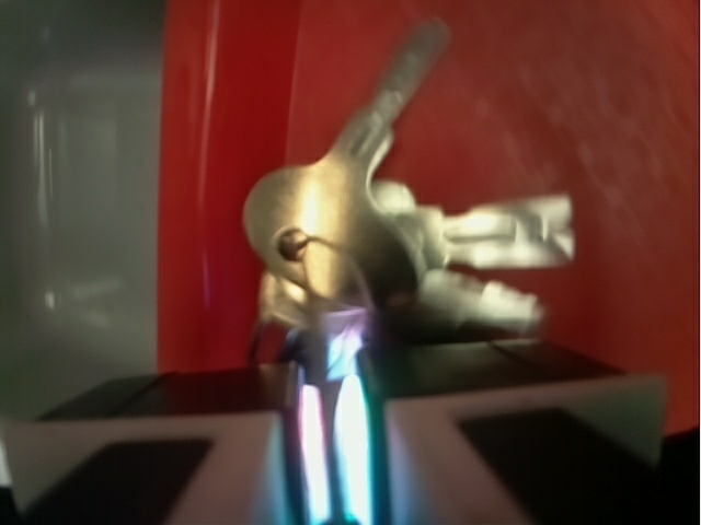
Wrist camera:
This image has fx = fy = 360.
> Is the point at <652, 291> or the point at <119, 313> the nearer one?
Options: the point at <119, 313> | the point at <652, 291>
the point at <652, 291>
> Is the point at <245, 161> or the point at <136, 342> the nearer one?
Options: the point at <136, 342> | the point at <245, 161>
the point at <245, 161>
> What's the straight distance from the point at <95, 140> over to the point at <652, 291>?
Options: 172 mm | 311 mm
172 mm
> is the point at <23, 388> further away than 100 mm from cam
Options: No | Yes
Yes
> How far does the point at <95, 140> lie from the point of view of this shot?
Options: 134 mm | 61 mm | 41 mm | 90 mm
134 mm
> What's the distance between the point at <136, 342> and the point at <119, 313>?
15 mm.
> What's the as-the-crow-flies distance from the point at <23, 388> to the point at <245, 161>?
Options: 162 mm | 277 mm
162 mm
